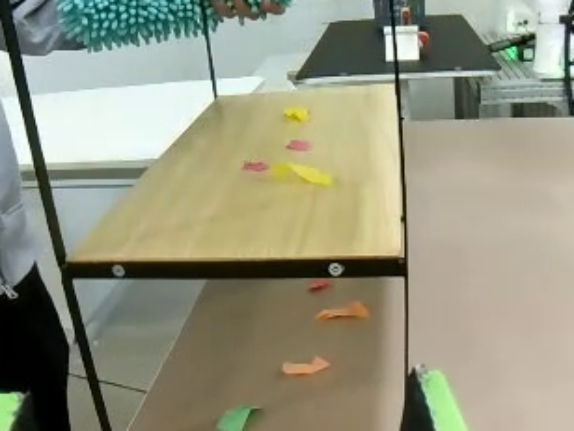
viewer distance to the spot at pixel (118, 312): 229.2 cm
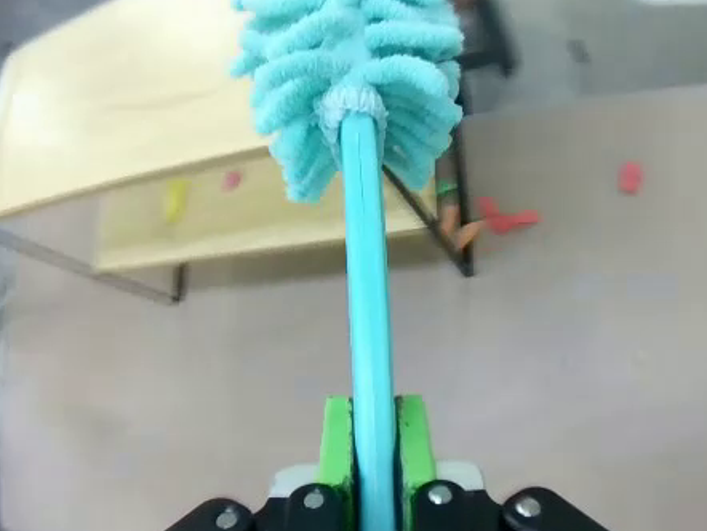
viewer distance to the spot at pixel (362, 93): 14.2 cm
